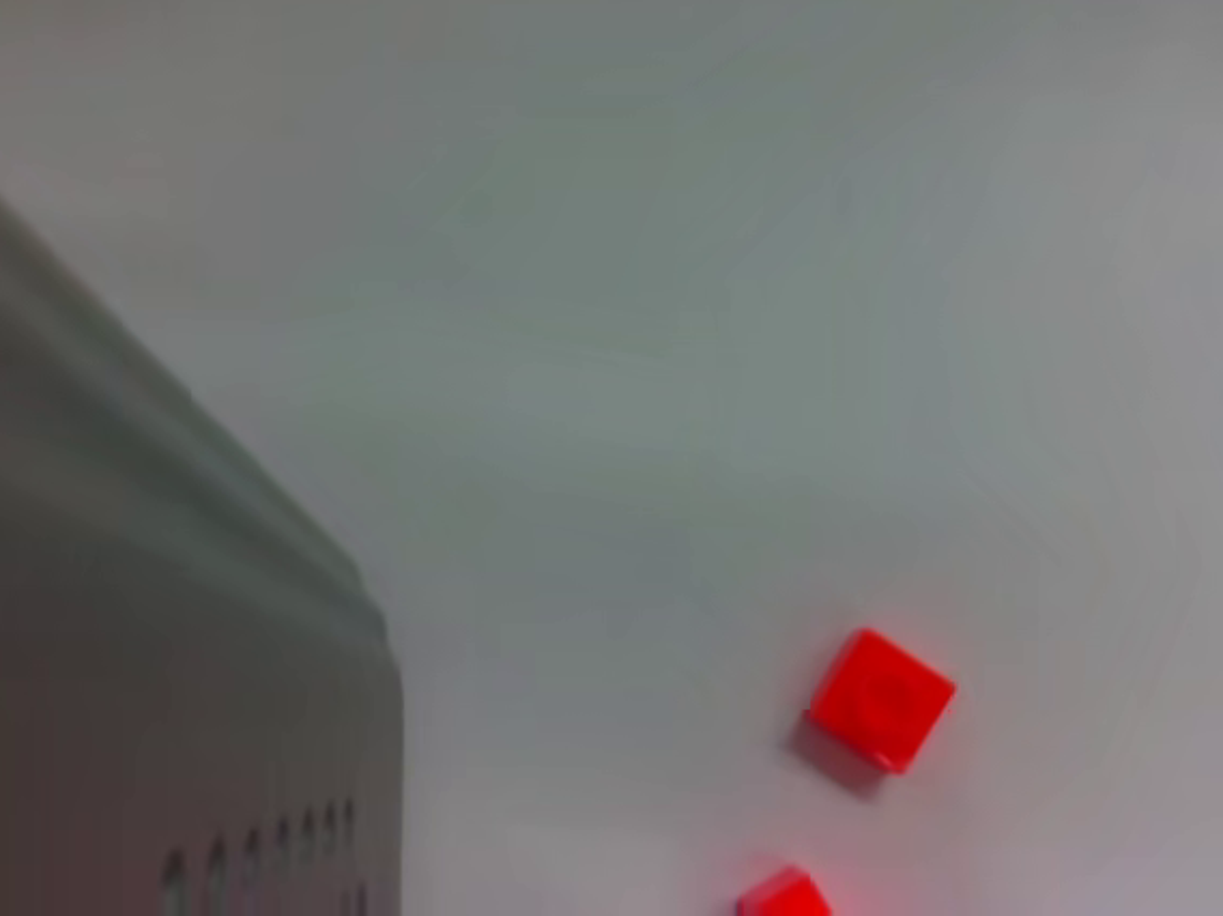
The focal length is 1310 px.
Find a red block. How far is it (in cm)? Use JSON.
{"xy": [882, 699], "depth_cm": 19.4}
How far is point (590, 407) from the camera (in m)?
0.217
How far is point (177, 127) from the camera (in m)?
0.234
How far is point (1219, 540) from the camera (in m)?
0.205
